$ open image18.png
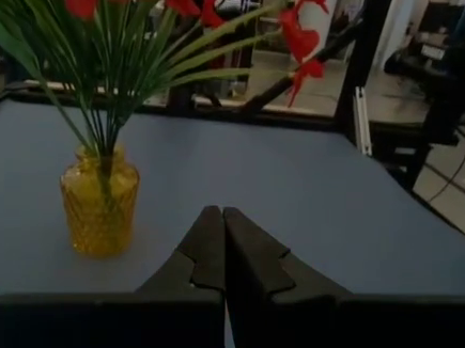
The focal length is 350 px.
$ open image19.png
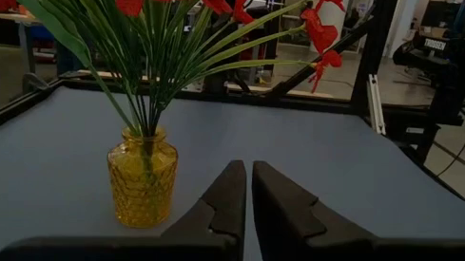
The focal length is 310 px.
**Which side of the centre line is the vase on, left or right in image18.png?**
Left

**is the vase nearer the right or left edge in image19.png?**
Left

